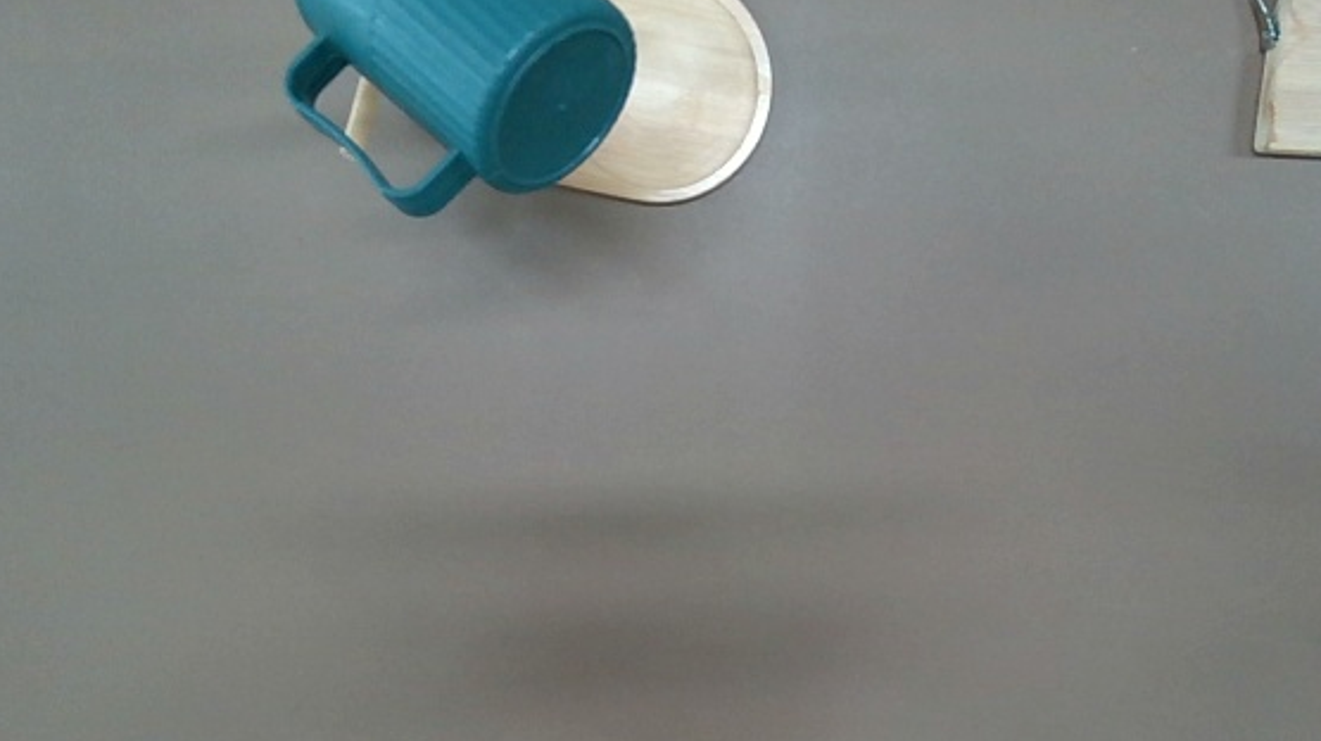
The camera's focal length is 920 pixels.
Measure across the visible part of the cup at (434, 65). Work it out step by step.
Real size ≈ 12.4 cm
Endpoints: (291, 65), (633, 65)
Size in pixels = 633 - 291 = 342 px
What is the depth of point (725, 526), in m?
0.618
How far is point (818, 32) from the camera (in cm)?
55.5
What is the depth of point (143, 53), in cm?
53.7
